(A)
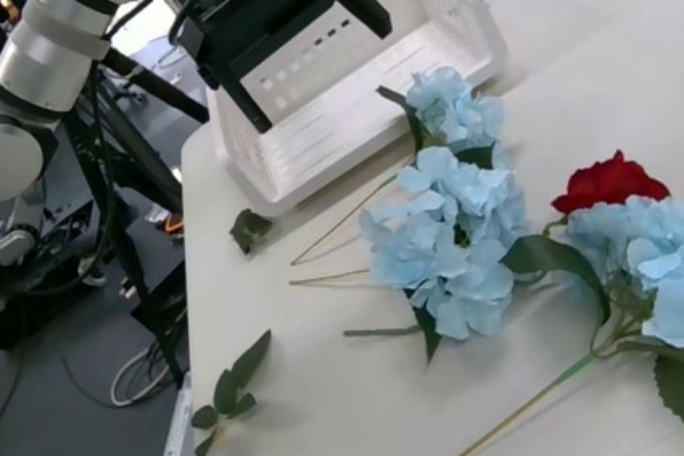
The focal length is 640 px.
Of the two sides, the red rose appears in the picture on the right.
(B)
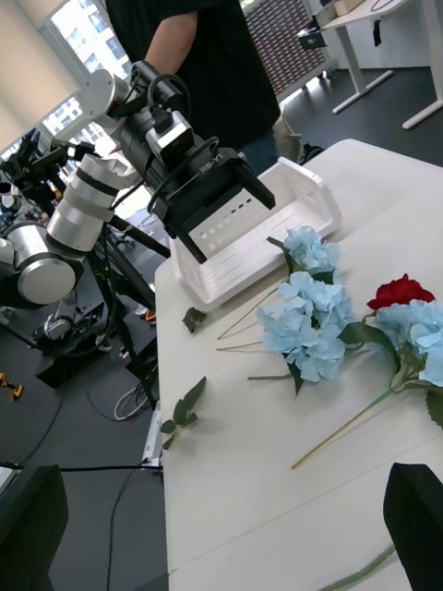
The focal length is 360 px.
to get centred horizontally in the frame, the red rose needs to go left.
